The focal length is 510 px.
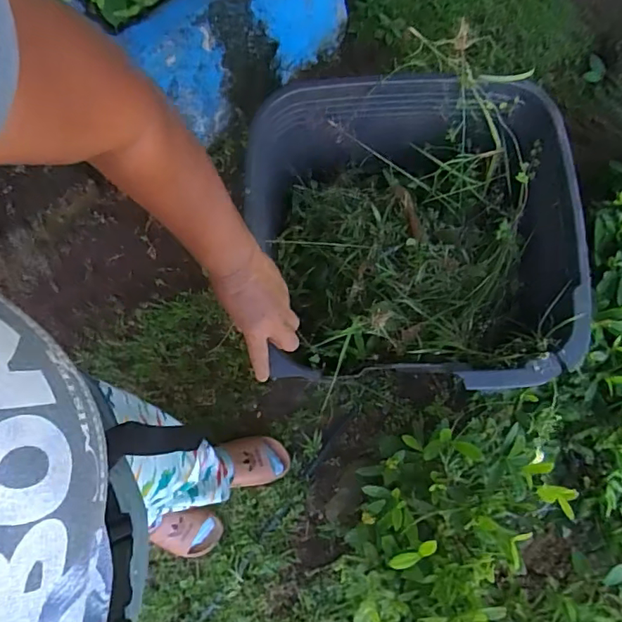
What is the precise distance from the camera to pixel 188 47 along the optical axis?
1.014m

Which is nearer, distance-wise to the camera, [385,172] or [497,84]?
[497,84]

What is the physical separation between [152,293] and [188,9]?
2.114 ft

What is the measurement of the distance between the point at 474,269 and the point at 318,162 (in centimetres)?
30.8

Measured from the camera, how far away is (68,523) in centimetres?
20.1

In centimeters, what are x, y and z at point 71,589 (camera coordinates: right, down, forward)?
(-9.5, 11.1, 20.2)

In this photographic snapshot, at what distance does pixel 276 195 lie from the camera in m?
0.759

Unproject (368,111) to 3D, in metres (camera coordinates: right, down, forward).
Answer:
(0.081, -0.283, 0.722)

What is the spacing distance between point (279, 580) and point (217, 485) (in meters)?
0.267

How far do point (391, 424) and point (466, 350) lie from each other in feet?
1.869

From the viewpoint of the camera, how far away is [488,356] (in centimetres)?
66.7

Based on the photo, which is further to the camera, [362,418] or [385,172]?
[362,418]

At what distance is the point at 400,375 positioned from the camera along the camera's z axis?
4.033ft

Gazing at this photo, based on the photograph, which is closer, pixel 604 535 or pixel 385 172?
pixel 385 172

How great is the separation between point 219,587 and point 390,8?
64.05 inches

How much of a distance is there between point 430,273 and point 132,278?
0.833 metres

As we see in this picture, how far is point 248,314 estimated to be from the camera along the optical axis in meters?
0.544

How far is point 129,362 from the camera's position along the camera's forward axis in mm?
1235

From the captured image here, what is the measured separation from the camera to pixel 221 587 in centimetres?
109.0

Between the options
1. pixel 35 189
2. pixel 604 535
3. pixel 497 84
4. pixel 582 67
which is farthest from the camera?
pixel 582 67

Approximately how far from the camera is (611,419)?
101.6 centimetres

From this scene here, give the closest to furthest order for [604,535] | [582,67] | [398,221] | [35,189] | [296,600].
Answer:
[398,221]
[604,535]
[296,600]
[35,189]
[582,67]

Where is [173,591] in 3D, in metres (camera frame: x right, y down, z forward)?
(-0.294, 0.599, 1.086)
